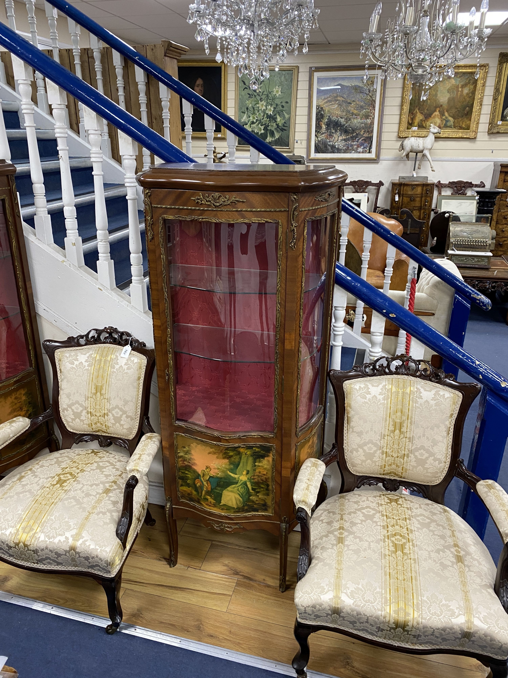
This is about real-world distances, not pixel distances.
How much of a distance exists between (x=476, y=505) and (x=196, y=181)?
1752 millimetres

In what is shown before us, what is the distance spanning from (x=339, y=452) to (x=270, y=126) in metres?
6.62

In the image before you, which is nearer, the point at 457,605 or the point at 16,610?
the point at 457,605

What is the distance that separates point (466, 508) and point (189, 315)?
1.47 m

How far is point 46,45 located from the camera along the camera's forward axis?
19.3 ft

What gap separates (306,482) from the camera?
5.73ft

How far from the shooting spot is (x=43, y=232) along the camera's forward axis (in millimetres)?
2172

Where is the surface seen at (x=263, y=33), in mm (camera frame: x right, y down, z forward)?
(77, -2563, 4000)

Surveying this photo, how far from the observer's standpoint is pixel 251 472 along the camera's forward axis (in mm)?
1879

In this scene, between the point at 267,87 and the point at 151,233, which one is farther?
the point at 267,87

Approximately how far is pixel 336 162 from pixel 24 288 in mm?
6231

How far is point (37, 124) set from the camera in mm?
3473

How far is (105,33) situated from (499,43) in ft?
19.0

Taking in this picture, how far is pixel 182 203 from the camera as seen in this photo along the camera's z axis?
5.13 feet

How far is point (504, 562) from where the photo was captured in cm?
147

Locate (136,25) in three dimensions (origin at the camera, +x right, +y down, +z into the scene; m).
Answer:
(-1.48, -3.95, 6.02)

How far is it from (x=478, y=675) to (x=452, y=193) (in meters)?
6.76

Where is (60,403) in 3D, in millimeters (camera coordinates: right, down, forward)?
(-875, 292, 2154)

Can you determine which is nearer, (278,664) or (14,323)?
(278,664)

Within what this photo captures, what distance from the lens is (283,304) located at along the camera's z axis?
5.34 feet

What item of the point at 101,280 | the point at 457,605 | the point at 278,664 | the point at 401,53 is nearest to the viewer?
the point at 457,605

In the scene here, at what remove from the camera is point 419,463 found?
6.05 ft

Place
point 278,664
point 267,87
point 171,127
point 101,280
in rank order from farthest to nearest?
point 267,87, point 171,127, point 101,280, point 278,664
